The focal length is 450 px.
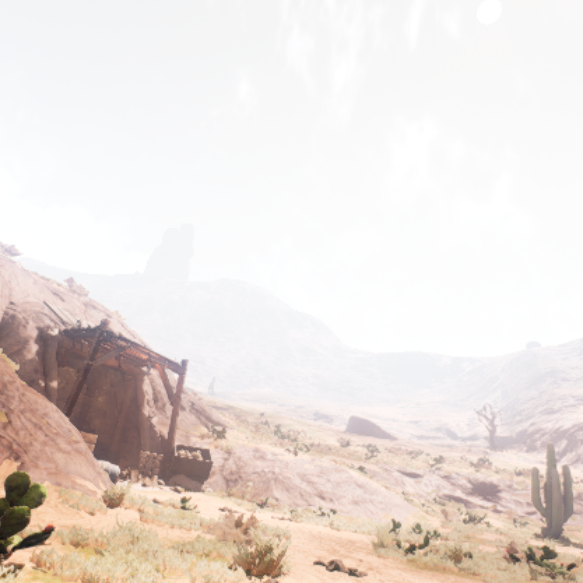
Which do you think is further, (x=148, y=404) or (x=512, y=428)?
(x=512, y=428)

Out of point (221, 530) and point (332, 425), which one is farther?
point (332, 425)

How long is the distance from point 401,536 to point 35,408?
9.53m

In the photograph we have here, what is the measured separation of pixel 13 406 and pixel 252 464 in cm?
1172

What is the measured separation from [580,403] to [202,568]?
75804 millimetres

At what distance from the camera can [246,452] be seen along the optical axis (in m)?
19.5

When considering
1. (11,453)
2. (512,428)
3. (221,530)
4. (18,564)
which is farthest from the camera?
(512,428)

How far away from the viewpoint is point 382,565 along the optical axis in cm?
666

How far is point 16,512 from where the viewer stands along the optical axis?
311 cm

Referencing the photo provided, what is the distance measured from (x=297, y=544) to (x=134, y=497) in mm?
4471

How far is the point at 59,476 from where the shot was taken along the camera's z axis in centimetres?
779

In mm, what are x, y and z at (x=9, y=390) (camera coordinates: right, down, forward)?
(-5801, 2028, 9108)

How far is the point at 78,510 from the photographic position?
6.72 meters

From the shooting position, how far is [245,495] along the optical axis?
55.7 ft

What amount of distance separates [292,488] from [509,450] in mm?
53807

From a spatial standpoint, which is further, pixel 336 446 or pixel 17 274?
pixel 336 446

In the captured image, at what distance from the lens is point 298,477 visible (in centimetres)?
1828

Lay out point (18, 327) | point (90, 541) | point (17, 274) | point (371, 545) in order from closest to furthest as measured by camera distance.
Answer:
point (90, 541) < point (371, 545) < point (18, 327) < point (17, 274)

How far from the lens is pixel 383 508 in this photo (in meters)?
18.4

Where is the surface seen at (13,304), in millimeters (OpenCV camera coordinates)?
(-10260, 456, 16230)

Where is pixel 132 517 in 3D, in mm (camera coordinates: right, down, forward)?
(-2644, 3729, 7468)

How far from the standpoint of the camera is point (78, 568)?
3.49 meters

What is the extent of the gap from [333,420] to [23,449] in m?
65.5
